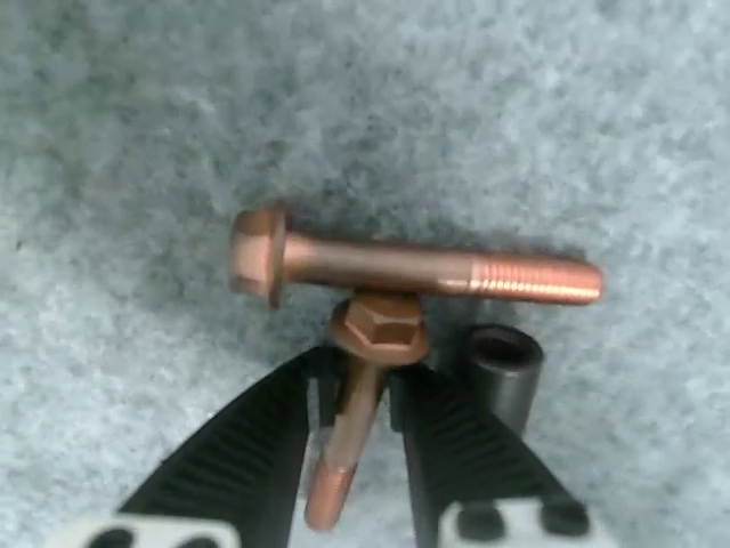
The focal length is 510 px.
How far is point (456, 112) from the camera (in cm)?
9.6
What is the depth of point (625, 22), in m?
0.090
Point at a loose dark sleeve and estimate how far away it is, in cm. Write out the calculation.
Position in the image: (502, 372)
Opposite edges: (453, 363), (535, 387)
Apparent size = sqrt((535 - 453)**2 + (387 - 363)**2) = 85 px
Actual size ~ 1.7 cm
Depth = focal length * actual size / apparent size = 510 * 1.7 / 85 = 10.2 cm
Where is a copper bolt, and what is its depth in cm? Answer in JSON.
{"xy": [379, 327], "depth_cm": 9.4}
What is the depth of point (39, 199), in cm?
10.1
